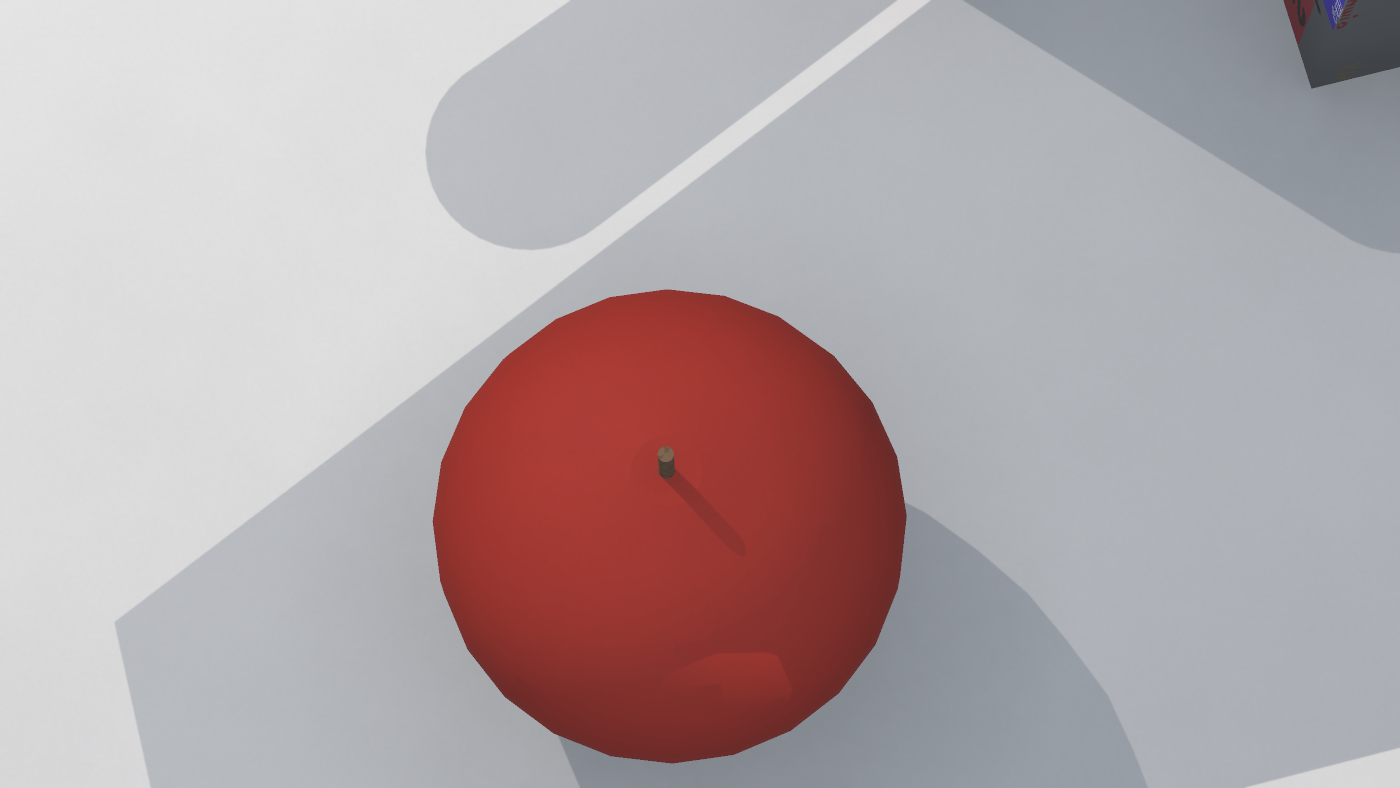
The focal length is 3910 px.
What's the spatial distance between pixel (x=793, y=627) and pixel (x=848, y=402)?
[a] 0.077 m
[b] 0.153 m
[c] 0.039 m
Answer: c
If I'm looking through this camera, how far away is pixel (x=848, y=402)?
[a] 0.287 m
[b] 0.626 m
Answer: b
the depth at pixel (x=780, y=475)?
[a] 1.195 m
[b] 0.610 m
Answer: b
